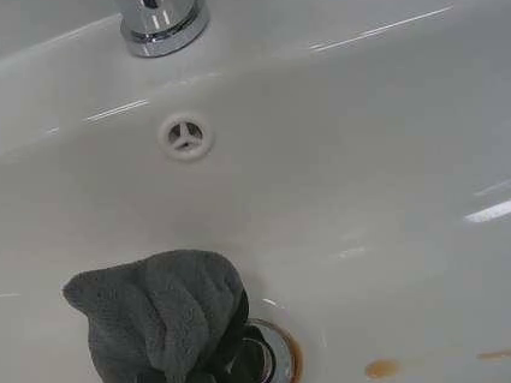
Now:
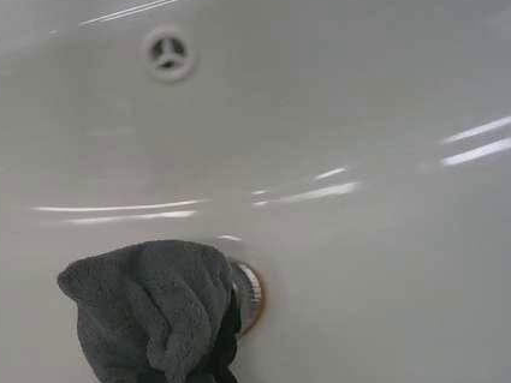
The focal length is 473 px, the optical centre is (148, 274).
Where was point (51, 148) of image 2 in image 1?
[72, 229]
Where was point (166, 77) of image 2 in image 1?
[183, 156]
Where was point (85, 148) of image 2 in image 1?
[107, 226]
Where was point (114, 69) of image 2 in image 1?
[133, 153]
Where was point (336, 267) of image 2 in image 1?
[366, 324]
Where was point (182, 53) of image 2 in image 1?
[199, 135]
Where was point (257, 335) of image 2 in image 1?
out of view
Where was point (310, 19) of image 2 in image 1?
[322, 97]
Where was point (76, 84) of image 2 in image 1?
[95, 170]
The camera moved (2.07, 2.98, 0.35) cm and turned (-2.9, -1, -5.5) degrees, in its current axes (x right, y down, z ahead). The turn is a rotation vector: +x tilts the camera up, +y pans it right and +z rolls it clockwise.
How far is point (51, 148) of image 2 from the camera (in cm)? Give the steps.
Match in image 1: (72, 229)
Lens distortion: small
With the camera's turn undone = (72, 229) rotated by (2.9, 1, 5.5) degrees = (86, 198)
Parallax in y = 198 - 148 = 50 px
Pixels from centre = 198 - 274 = -76 px
Depth = (focal length * move down - pixels from centre * move ahead) / parallax = (473 * 2.98 - (-76) * 0.35) / 50 = (1409.54 - (-26.6)) / 50 = 1436.14 / 50 = 28.7 cm
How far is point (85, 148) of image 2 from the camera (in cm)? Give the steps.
Match in image 1: (107, 226)
Lens distortion: small
With the camera's turn undone = (107, 226) rotated by (2.9, 1, 5.5) degrees = (121, 198)
Parallax in y = 198 - 148 = 50 px
Pixels from centre = 198 - 274 = -76 px
Depth = (focal length * move down - pixels from centre * move ahead) / parallax = (473 * 2.98 - (-76) * 0.35) / 50 = (1409.54 - (-26.6)) / 50 = 1436.14 / 50 = 28.7 cm
